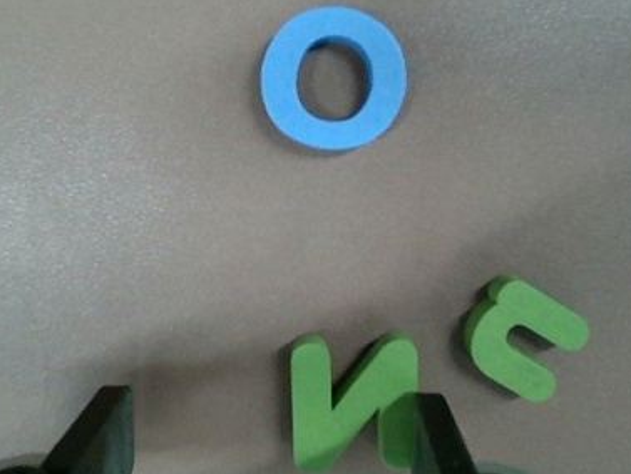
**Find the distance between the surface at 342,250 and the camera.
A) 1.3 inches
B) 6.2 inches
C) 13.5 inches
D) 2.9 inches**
B

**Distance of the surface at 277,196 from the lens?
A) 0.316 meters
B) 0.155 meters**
B

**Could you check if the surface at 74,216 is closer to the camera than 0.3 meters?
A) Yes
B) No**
A

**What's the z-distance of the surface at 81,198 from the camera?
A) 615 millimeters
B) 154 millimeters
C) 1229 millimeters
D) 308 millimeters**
B

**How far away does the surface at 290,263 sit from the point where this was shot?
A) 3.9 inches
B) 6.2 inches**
B

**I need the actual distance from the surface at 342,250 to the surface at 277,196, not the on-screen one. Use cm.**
2.0 centimeters

